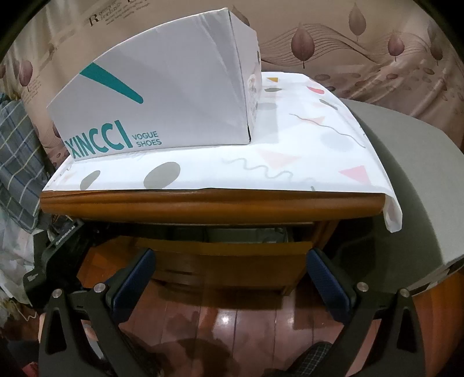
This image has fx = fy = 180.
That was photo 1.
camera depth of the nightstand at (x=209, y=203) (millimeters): 112
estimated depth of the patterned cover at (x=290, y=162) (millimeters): 114
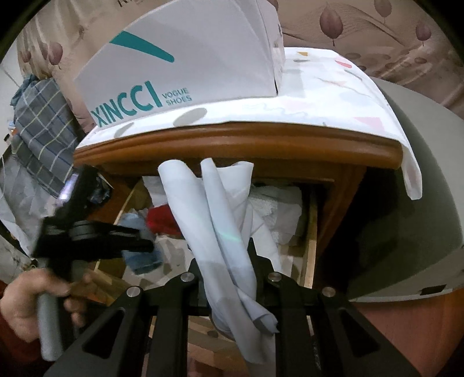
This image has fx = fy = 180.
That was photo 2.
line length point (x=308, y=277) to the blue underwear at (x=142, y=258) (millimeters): 213
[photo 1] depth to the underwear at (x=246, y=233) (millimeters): 268
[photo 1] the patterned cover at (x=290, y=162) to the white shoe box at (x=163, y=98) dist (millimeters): 101
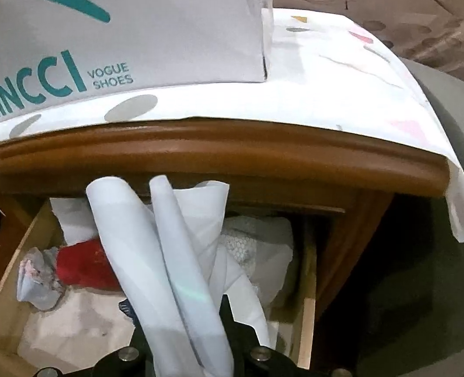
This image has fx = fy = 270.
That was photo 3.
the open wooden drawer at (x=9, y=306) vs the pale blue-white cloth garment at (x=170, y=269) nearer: pale blue-white cloth garment
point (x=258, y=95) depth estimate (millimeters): 138
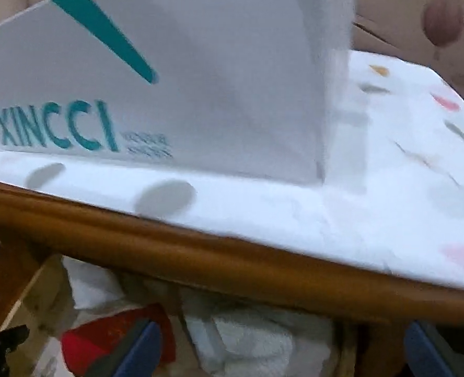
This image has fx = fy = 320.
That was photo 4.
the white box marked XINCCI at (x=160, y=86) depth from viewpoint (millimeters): 161
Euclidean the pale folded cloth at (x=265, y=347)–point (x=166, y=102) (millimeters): 211
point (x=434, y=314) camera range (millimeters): 117
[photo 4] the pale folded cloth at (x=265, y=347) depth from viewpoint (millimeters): 252
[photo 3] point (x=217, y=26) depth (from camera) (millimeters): 130
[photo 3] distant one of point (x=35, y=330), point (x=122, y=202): point (x=35, y=330)
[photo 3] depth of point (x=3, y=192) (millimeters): 248
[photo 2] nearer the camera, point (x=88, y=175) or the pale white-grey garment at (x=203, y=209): pale white-grey garment at (x=203, y=209)
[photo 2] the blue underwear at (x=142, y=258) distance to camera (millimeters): 208
